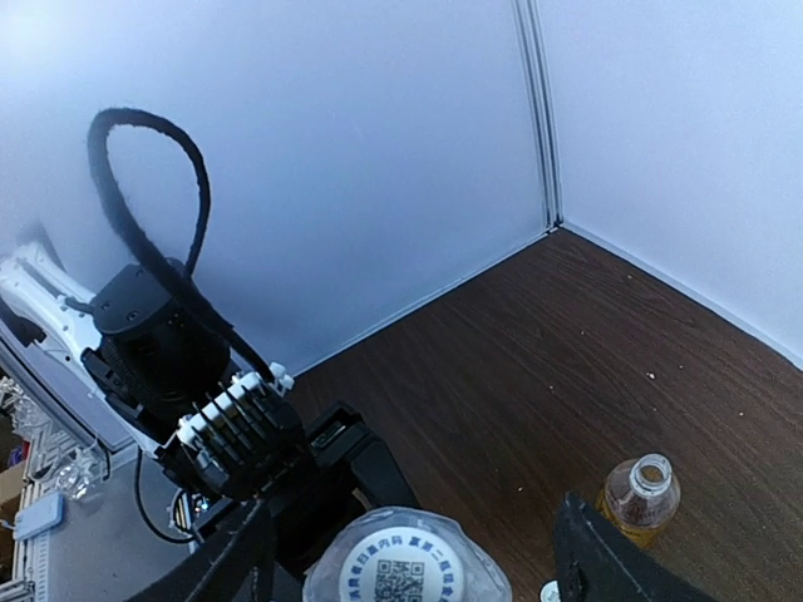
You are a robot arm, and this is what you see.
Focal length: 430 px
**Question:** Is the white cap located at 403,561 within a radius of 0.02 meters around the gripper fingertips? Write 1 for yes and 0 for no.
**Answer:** 0

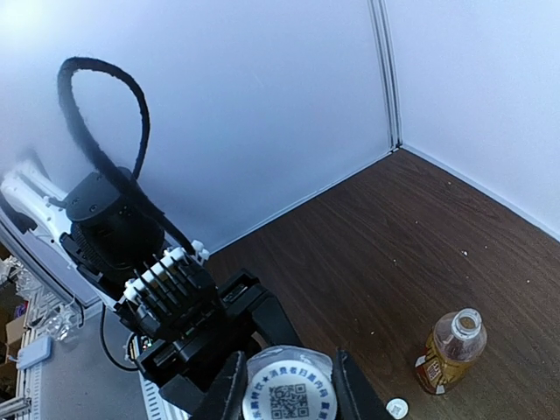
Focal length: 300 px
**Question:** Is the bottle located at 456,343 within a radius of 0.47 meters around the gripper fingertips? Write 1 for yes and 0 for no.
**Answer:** 1

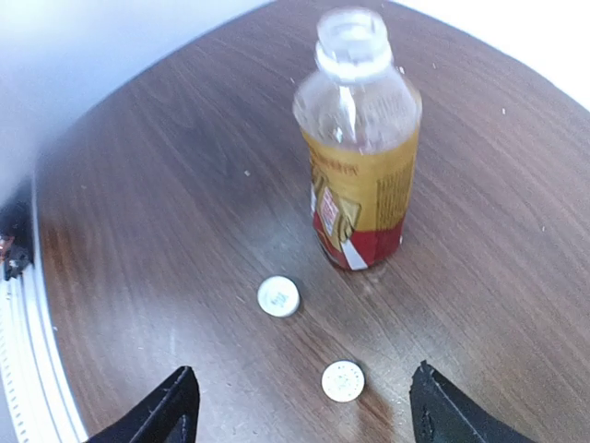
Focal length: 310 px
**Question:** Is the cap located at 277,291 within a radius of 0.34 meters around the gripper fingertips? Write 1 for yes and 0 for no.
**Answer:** 1

